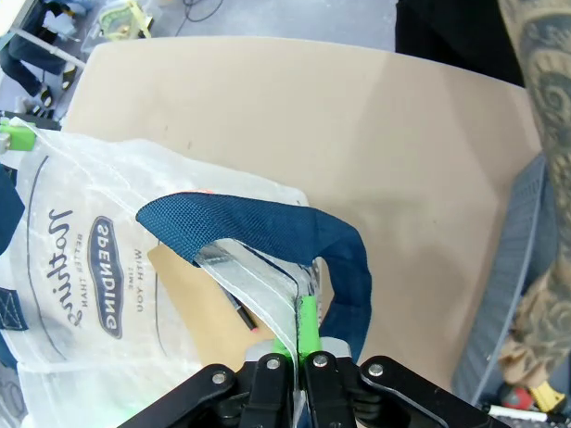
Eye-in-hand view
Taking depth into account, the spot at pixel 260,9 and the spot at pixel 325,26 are 39cm apart.
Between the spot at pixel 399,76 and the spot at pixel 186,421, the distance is 39cm.
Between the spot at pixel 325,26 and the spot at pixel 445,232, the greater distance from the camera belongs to the spot at pixel 325,26.
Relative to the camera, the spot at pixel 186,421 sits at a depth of 8cm.
